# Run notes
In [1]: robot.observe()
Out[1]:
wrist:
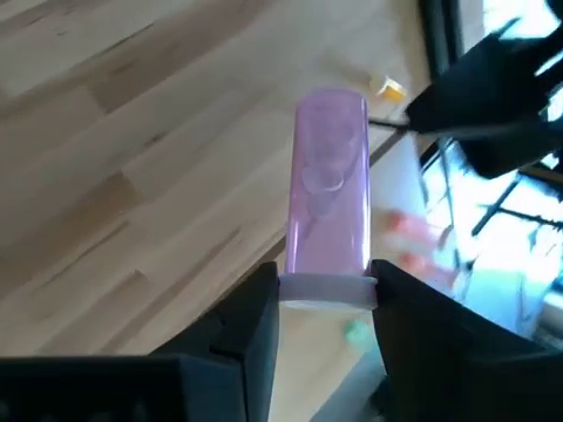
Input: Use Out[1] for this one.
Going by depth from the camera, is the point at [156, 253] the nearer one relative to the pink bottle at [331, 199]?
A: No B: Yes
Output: A
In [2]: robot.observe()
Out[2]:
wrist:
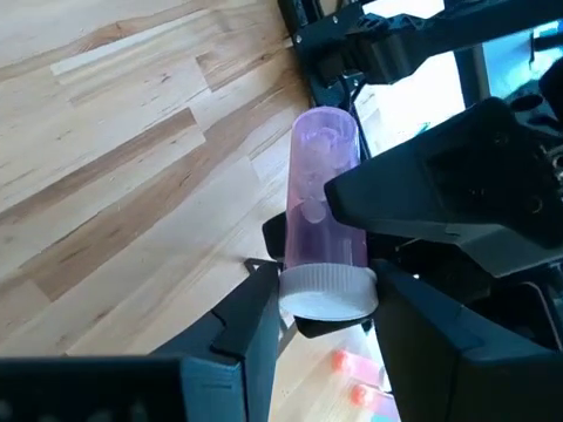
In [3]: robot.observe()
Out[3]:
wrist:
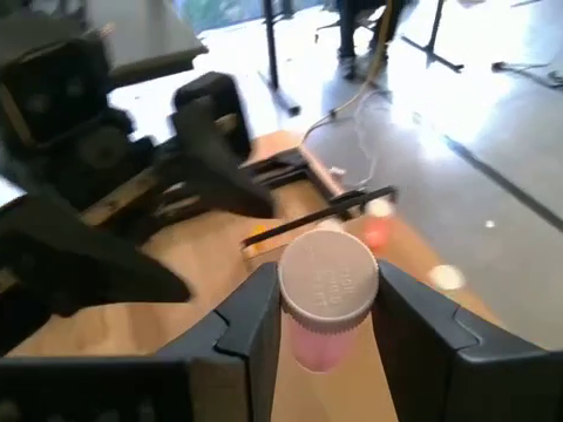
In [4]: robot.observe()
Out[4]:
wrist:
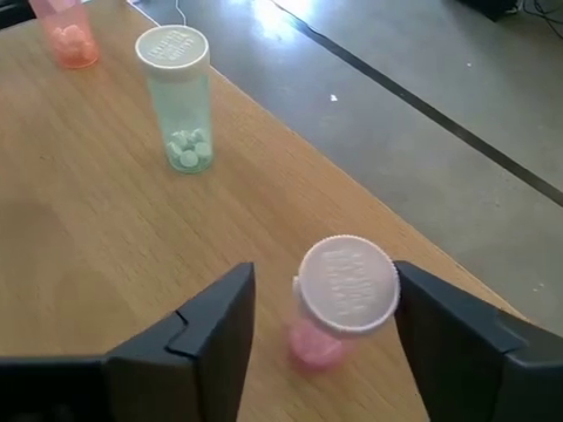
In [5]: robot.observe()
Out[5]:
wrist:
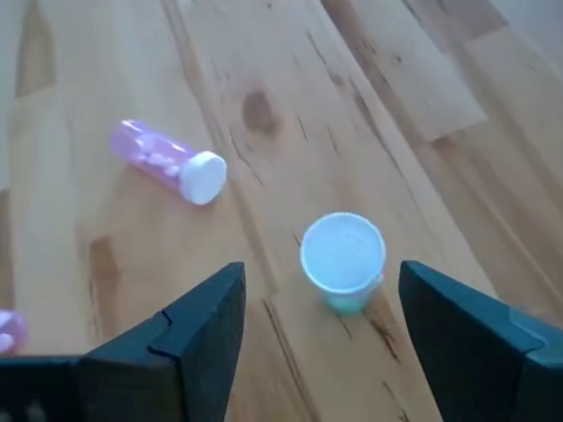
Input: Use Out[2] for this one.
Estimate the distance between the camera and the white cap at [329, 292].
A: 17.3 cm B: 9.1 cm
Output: B
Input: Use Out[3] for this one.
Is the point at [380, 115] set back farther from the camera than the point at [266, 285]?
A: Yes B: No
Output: A
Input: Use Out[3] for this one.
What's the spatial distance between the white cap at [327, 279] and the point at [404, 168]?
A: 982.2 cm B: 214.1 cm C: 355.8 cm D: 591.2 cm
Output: B
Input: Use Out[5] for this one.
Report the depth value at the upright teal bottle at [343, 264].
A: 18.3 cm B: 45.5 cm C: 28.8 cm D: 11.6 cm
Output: D
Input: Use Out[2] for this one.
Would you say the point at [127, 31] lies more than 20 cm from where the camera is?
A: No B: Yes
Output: B
